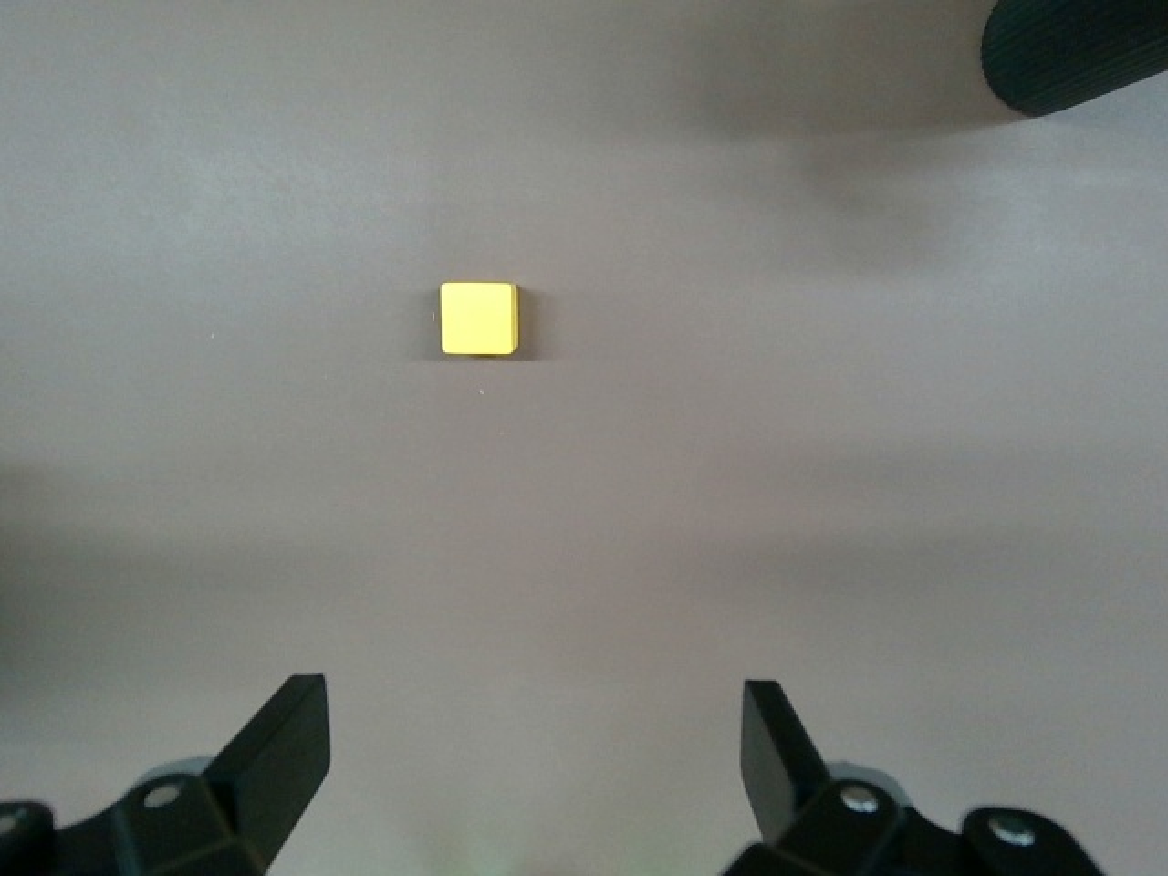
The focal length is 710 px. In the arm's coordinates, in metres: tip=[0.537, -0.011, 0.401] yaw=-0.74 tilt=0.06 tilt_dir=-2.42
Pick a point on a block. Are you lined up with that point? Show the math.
Block: pixel (480, 316)
Spot straight below the gripper: (573, 426)
Offset right in the picture ≈ -0.063 m
Offset up in the picture ≈ 0.088 m
Picture right, in the arm's axes = (cos(yaw), sin(yaw)) = (cos(-0.74), sin(-0.74)) = (0.738, -0.674)
Picture up, in the arm's axes = (-sin(yaw), cos(yaw)) = (0.674, 0.738)
Move = offset right × picture right + offset up × picture up = -0.063 × (0.738, -0.674) + 0.088 × (0.674, 0.738) = (0.013, 0.107) m
New position = tip + move = (0.537, -0.011) + (0.013, 0.107) = (0.550, 0.096) m
Distance to move = √(0.013² + 0.107²) = 0.108 m
Lined up (within 0.02 m)? 0.108 ≥ 0.02, so no
